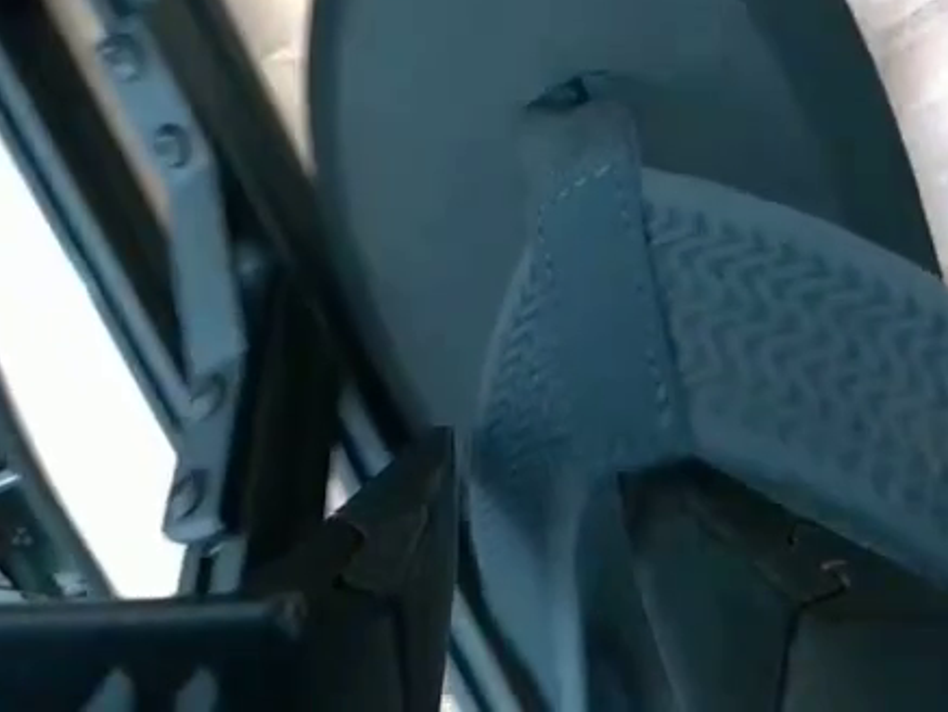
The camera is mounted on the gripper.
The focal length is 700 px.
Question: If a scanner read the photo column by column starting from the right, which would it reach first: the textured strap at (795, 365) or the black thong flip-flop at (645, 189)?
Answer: the textured strap

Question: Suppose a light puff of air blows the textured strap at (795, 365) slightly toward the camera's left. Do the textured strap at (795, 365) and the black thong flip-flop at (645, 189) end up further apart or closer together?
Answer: closer together

